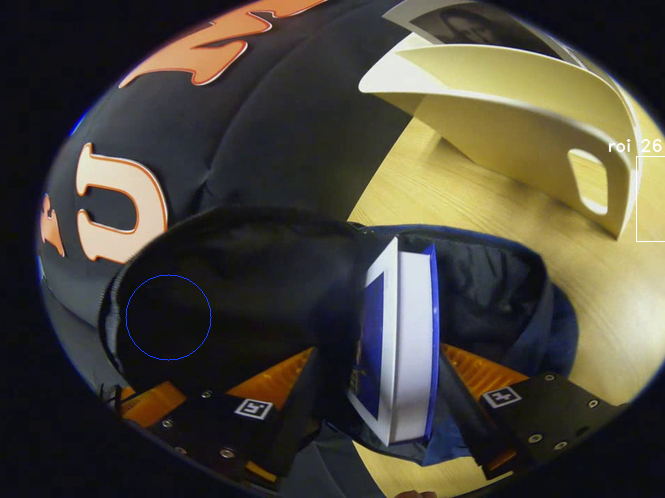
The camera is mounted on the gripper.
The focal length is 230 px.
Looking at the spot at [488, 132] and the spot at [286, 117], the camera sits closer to the spot at [488, 132].
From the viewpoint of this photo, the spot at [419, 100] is 12.4 centimetres away.
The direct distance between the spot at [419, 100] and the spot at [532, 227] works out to 16.1 centimetres.
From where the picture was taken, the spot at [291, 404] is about 7.4 centimetres away.
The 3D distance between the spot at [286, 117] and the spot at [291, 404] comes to 35.9 centimetres.
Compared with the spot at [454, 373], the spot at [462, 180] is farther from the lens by 14.5 centimetres.
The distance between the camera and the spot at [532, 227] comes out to 14.2 centimetres.
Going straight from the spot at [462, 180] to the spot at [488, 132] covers 13.0 centimetres.
